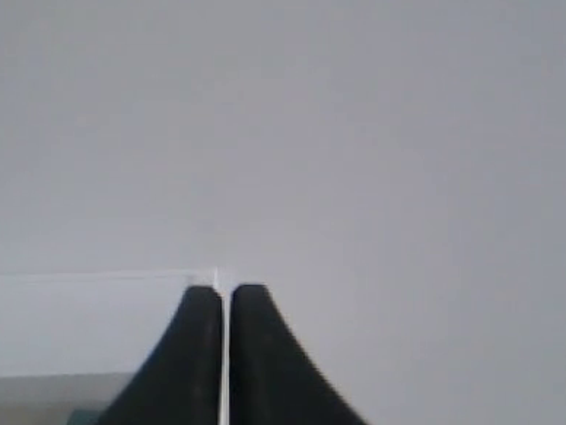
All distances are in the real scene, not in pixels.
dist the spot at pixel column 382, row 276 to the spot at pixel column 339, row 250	4.6cm.
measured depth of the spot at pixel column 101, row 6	58.1cm.
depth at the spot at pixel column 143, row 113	60.8cm.
